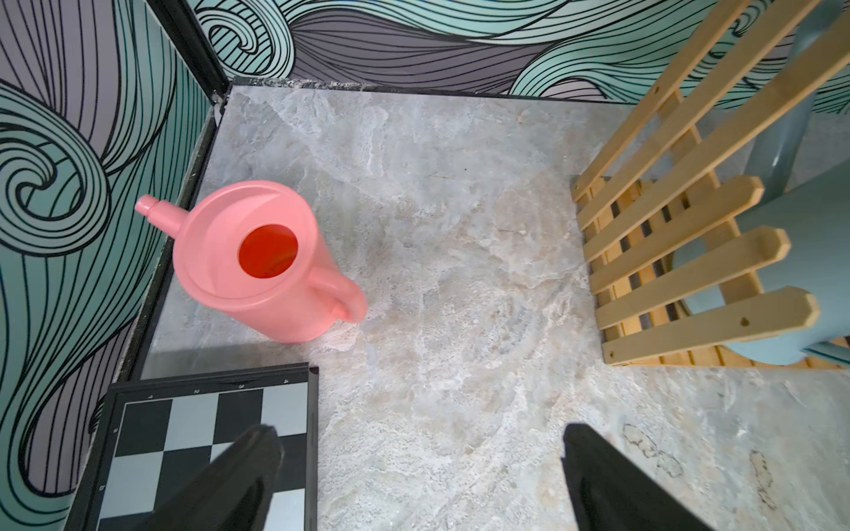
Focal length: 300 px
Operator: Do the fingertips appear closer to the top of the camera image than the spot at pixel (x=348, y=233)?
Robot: Nope
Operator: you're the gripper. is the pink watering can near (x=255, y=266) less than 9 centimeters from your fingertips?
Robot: Nope
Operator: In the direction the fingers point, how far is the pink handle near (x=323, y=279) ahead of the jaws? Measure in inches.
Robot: Approximately 4.9 inches
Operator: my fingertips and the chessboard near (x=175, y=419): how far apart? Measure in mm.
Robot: Approximately 243 millimeters
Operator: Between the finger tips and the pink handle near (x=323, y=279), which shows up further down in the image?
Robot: The finger tips
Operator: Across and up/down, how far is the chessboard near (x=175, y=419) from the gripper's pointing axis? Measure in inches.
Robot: Left 7.5 inches, down 4.5 inches
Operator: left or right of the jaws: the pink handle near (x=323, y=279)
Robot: Left
